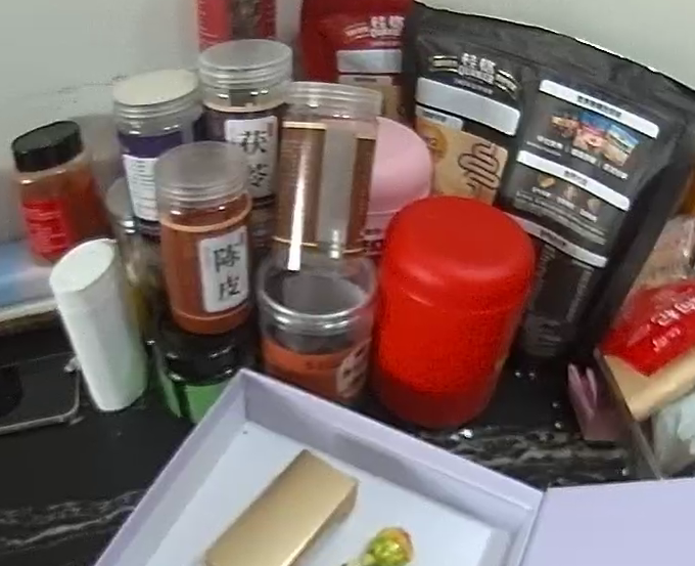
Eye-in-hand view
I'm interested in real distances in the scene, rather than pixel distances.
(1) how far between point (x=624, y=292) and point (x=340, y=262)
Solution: 21 cm or so.
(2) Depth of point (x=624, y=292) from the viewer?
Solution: Around 42 cm.
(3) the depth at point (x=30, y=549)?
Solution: It's roughly 37 cm from the lens.
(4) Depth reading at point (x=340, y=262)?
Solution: I'd say 39 cm.
